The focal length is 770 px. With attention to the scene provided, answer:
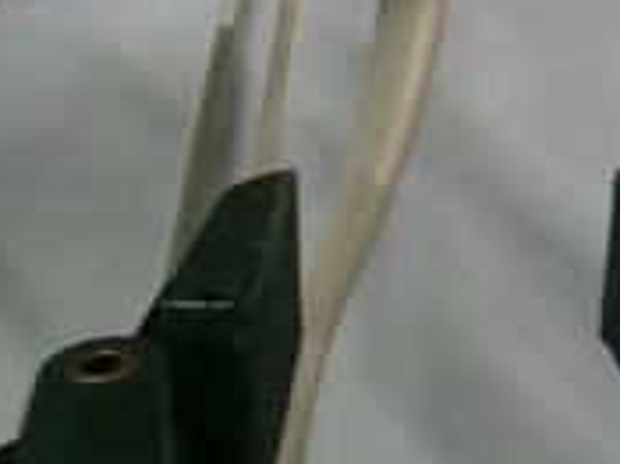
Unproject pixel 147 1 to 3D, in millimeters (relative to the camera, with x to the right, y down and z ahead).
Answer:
(-63, -90, 303)

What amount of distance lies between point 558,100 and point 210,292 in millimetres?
153

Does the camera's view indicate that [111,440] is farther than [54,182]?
No

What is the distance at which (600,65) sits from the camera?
0.204 metres

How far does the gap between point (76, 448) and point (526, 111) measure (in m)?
0.170

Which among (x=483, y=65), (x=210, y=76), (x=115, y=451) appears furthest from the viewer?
(x=210, y=76)

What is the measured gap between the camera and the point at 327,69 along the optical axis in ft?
0.801

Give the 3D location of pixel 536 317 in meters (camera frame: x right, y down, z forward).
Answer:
(0.052, 0.019, 0.173)

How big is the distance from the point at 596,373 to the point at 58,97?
214mm

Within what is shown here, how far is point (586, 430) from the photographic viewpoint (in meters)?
0.156

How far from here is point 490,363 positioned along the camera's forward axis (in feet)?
0.564

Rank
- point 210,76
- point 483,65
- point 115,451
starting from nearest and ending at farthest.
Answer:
point 115,451 → point 483,65 → point 210,76

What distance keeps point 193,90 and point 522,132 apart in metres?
0.116

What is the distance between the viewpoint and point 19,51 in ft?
1.039

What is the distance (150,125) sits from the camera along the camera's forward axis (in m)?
0.261

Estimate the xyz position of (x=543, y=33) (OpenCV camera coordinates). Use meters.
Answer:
(0.069, -0.058, 0.218)

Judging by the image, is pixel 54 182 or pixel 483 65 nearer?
pixel 483 65

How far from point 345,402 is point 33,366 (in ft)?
0.308

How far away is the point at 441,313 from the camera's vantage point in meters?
0.183

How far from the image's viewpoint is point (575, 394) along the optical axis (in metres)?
0.161

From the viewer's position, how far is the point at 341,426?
0.585ft
